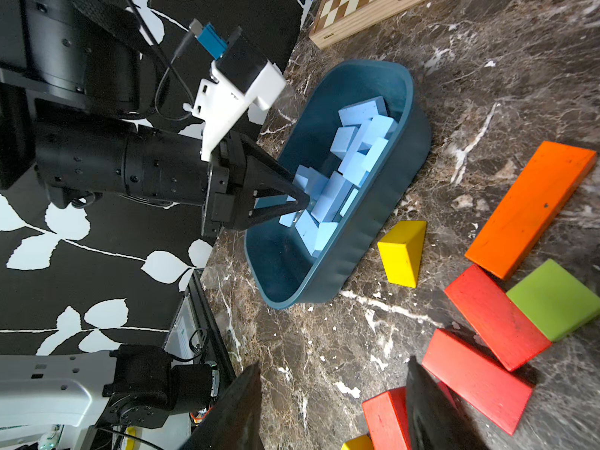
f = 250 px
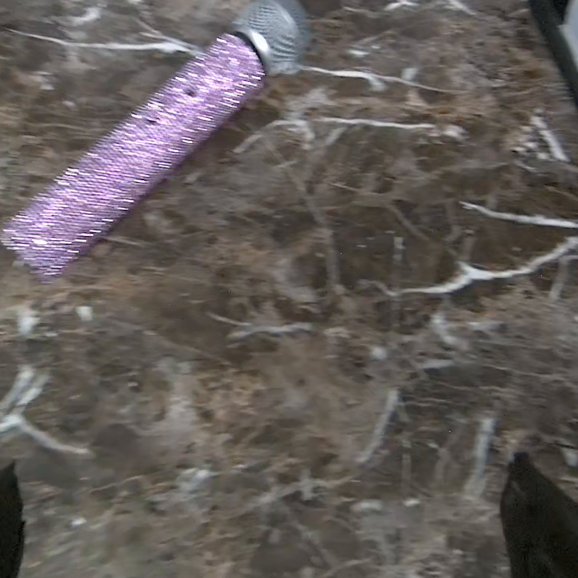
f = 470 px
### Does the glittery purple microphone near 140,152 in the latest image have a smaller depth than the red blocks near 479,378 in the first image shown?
No

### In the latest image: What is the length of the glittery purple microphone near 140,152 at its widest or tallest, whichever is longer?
8.9 inches

